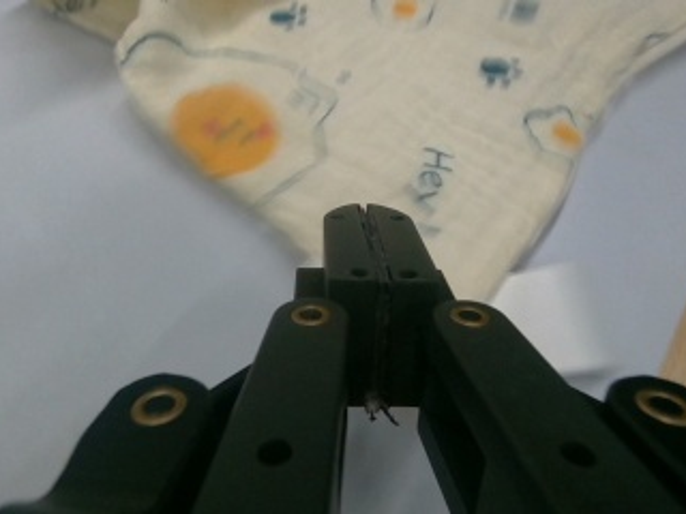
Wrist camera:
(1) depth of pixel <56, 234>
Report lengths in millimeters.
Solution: 130 mm
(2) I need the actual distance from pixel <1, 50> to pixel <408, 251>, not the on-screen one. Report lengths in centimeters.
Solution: 17.0 cm
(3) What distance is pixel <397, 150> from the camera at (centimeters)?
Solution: 15.7 cm
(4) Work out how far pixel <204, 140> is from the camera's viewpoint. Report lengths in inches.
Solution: 5.9 in
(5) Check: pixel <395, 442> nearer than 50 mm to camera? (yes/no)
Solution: no
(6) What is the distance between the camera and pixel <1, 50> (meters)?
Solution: 0.164 m
